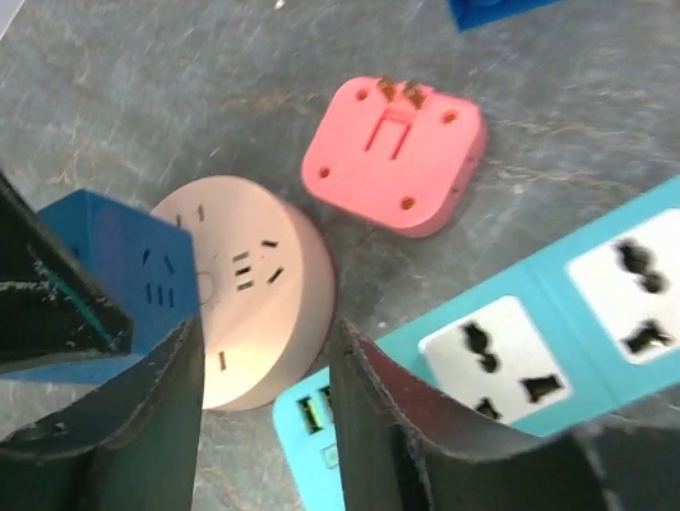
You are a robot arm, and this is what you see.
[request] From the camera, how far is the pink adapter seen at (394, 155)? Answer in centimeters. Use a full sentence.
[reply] The range from the camera to the pink adapter seen at (394, 155) is 22.1 cm.
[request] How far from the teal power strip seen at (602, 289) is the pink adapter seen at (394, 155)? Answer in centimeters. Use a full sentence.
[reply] The teal power strip seen at (602, 289) lies at a distance from the pink adapter seen at (394, 155) of about 9.1 cm.
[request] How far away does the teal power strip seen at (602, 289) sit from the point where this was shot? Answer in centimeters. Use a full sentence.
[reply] Measured from the camera, the teal power strip seen at (602, 289) is 16.7 cm away.
